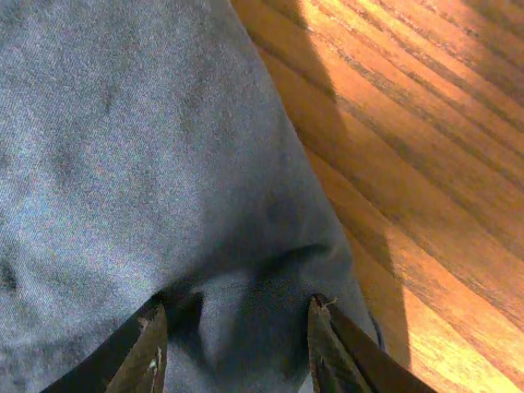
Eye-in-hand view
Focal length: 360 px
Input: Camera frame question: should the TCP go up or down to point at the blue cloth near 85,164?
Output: up
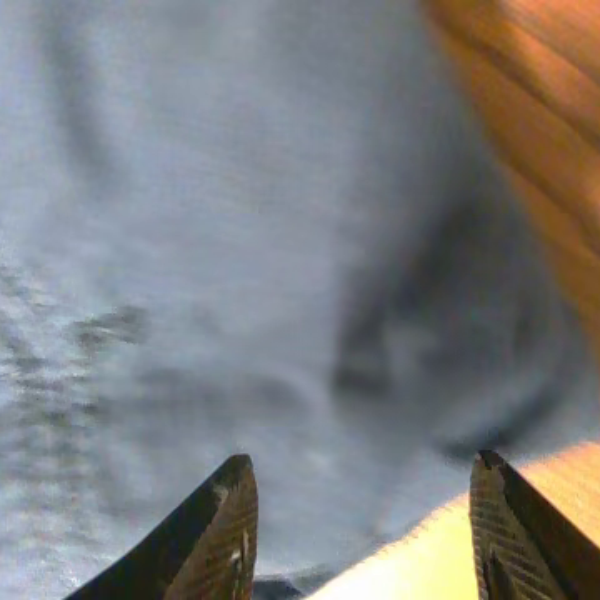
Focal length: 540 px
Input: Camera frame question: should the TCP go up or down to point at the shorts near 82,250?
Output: up
